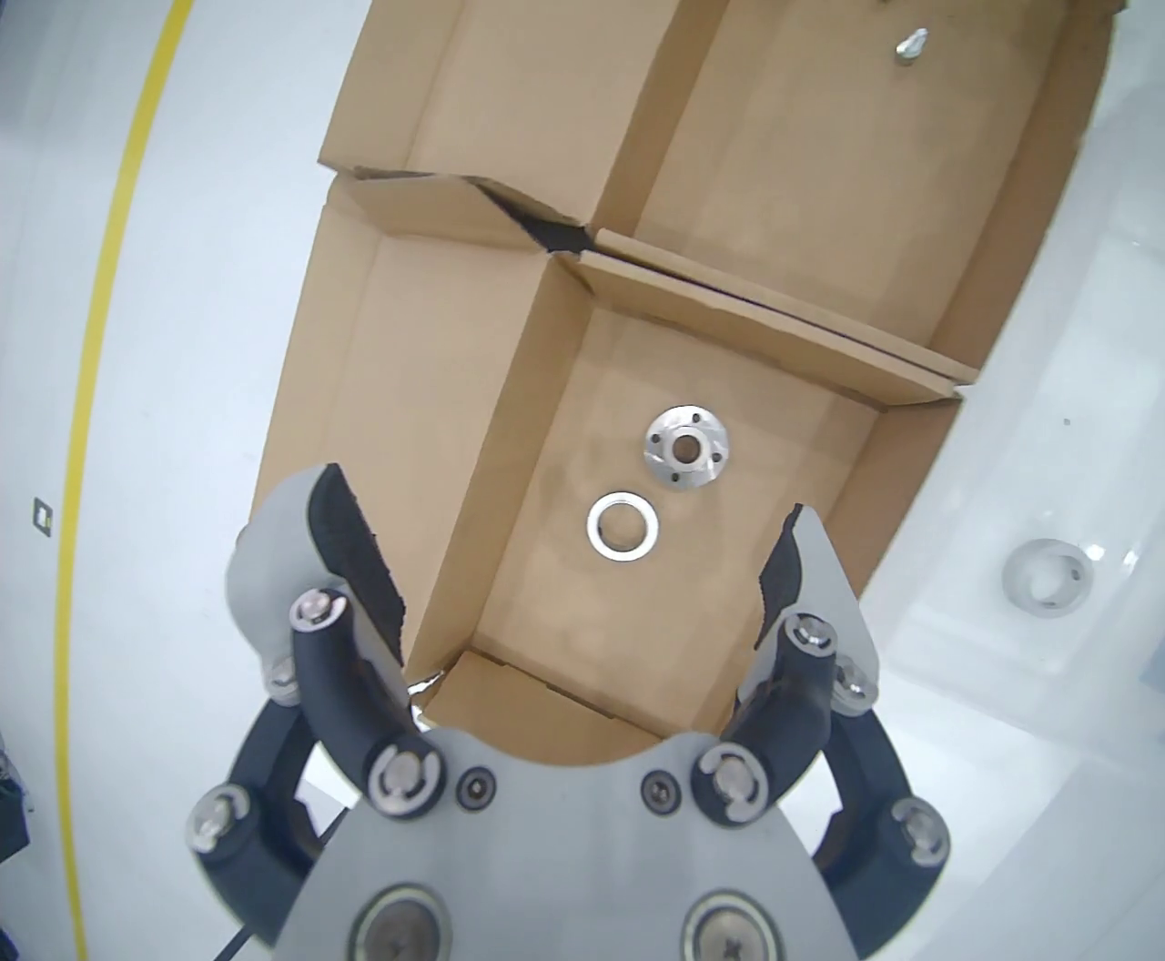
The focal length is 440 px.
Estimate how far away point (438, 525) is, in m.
0.288
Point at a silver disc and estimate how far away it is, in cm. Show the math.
Position in the image: (685, 445)
Edges: (644, 447), (729, 447)
Size in the image = 729 − 644 = 85 px
True size ≈ 5.6 cm
Distance from the camera = focal length × true size ÷ size in the image = 440 × 5.6 ÷ 85 = 29.0 cm
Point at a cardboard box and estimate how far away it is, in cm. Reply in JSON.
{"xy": [572, 255], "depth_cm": 24.1}
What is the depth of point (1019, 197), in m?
0.212
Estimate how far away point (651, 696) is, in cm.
32.7
